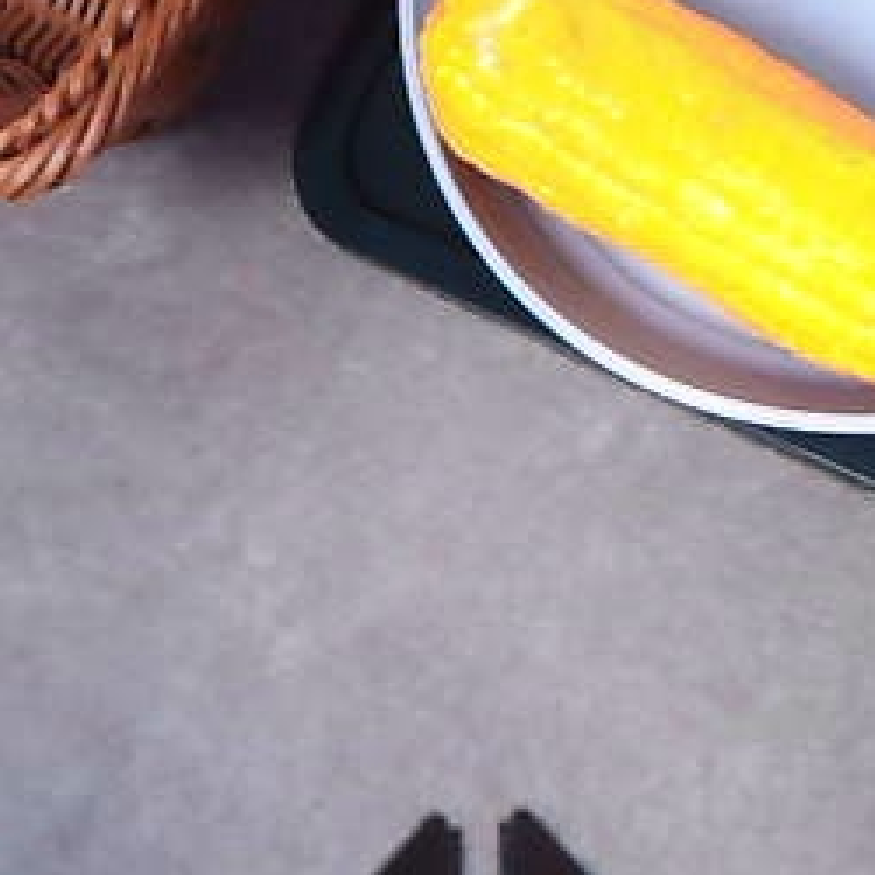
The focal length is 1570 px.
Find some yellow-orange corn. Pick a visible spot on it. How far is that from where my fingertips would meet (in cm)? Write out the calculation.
Where the fingertips would meet: at (485, 860), depth ≈ 12.3 cm
Yellow-orange corn: at (603, 99), depth ≈ 28.8 cm
Ahead = object depth - fingertip depth = 28.8 - 12.3 = 16.5 cm
Right of the fingertips ≈ 2.3 cm
Down from the fingertips ≈ -10.0 cm
Distance = sqrt(ahead^2 + right^2 + down^2) = sqrt(16.5^2 + 2.3^2 + (-10.0)^2) = 19.4 cm
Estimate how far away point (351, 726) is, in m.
0.34
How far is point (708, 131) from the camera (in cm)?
28.2
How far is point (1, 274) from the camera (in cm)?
39.3
